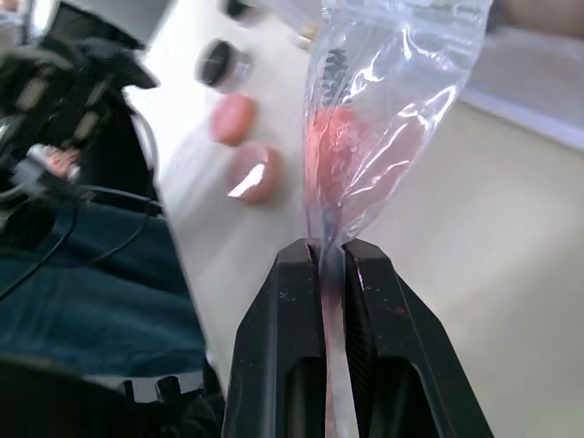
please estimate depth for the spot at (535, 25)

13.7 cm

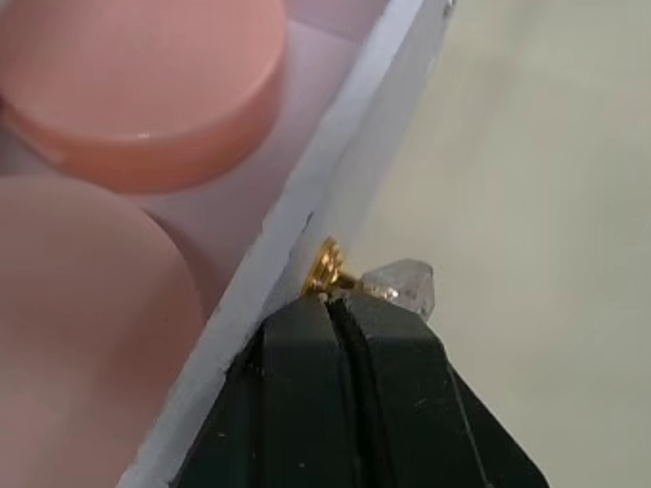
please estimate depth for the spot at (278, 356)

7.4 cm

